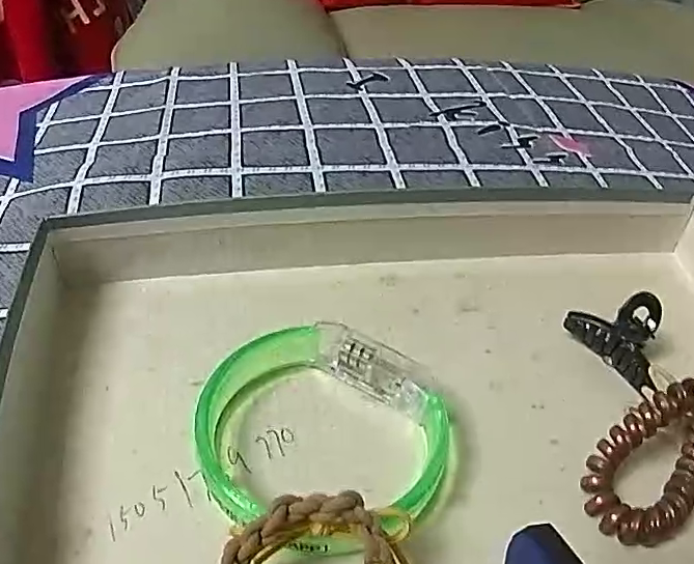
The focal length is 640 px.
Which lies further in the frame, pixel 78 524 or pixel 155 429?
pixel 155 429

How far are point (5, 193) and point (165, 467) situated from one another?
0.191 metres

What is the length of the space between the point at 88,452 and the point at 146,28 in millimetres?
549

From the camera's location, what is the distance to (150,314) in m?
0.231

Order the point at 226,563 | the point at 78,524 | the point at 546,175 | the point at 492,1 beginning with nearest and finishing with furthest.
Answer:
the point at 226,563 < the point at 78,524 < the point at 546,175 < the point at 492,1

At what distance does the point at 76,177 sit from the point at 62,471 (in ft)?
0.574

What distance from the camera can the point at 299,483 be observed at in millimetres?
183

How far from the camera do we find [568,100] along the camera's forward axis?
1.333 ft

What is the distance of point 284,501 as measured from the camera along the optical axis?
0.148 meters

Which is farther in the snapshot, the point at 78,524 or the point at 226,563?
the point at 78,524

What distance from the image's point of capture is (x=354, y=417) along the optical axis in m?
0.202

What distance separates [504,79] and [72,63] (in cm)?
55.2

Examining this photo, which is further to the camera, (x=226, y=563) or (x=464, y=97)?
(x=464, y=97)

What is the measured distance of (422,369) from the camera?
8.61 inches

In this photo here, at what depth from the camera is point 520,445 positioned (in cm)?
19.8

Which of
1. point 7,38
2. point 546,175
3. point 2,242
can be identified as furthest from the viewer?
point 7,38

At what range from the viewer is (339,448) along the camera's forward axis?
0.632 feet

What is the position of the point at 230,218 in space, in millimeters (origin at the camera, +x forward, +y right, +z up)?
(236, -43, 24)

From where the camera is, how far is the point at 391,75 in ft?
1.333

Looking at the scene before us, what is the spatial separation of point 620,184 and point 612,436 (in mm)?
192

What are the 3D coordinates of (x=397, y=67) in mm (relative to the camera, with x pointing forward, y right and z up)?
(419, 38, 145)

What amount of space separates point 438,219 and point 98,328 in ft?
0.452

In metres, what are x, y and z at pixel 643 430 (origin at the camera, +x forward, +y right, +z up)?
(0.182, 0.094, -0.043)
